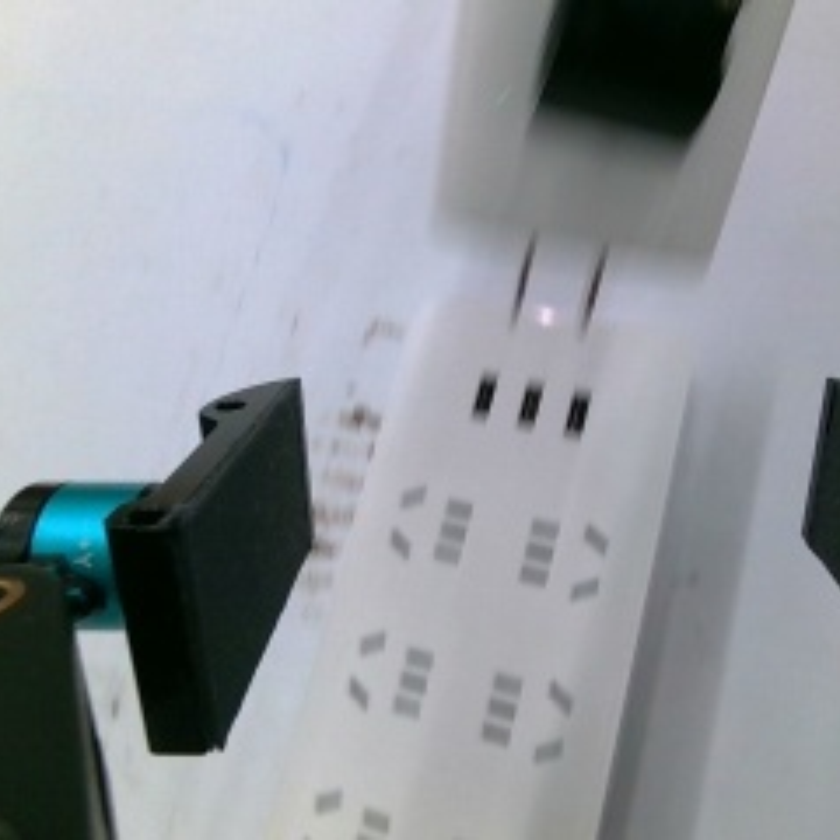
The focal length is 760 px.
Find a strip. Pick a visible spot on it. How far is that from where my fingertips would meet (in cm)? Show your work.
Where the fingertips would meet: at (558, 470), depth ≈ 11.4 cm
Strip: at (495, 593), depth ≈ 20.8 cm
Ahead = object depth - fingertip depth = 20.8 - 11.4 = 9.4 cm
Right of the fingertips ≈ -0.9 cm
Down from the fingertips ≈ 4.0 cm
Distance = √(ahead² + right² + down²) = √(9.4² + (-0.9)² + 4.0²) = 10.3 cm
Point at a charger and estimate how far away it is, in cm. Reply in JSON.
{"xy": [610, 120], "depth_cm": 10.6}
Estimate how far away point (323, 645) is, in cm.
21.4
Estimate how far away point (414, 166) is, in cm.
28.8
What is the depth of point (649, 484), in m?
0.21
